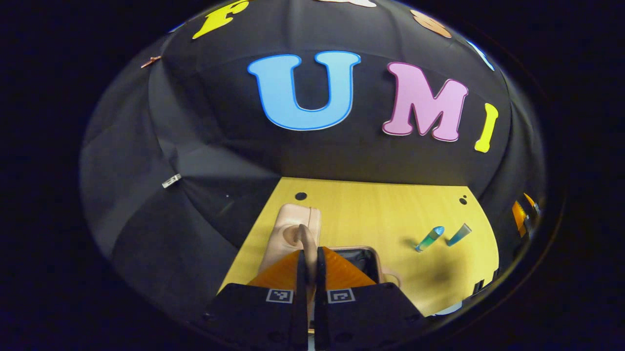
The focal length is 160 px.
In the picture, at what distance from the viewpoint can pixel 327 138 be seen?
533mm

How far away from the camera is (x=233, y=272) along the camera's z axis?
37.5 cm

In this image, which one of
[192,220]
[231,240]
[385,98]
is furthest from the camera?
[231,240]

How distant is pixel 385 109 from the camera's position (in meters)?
0.42

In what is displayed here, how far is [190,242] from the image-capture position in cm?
45.6

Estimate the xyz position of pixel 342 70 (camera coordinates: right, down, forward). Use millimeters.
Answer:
(76, -351, 342)

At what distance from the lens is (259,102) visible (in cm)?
43.6

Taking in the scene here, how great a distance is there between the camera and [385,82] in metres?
0.35

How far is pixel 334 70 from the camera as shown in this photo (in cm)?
34.4

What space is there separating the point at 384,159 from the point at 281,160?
413mm

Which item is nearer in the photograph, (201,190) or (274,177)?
(201,190)

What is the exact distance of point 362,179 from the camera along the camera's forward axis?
2.219 feet

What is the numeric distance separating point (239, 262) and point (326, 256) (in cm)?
46.7

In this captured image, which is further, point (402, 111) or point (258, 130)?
point (258, 130)

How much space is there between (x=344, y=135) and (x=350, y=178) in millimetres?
237

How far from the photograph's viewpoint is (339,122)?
1.563 ft

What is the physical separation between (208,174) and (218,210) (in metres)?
0.20

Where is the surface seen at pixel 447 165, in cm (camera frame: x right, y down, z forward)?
(60.6, -7.4, 53.7)

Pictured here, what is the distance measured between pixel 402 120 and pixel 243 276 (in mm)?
767

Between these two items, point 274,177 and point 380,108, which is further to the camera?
point 274,177

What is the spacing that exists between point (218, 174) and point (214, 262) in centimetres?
46.9

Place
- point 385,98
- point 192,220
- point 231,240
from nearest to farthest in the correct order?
point 385,98
point 192,220
point 231,240

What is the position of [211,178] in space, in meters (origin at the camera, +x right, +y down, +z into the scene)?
(-0.468, -0.002, 0.601)
